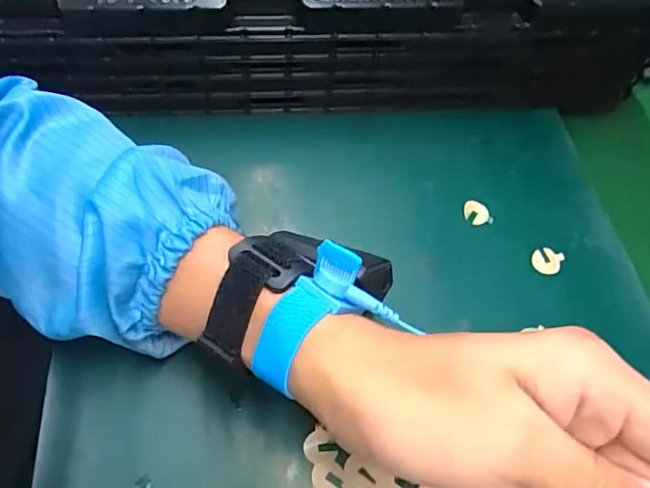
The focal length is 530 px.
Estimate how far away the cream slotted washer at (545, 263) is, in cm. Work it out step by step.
Edge pixels: (530, 259), (565, 259)
True size ≈ 2.2 cm
Size in pixels = 565 − 530 = 35 px
Depth = focal length × true size / size in pixels = 530 × 2.2 / 35 = 33.3 cm
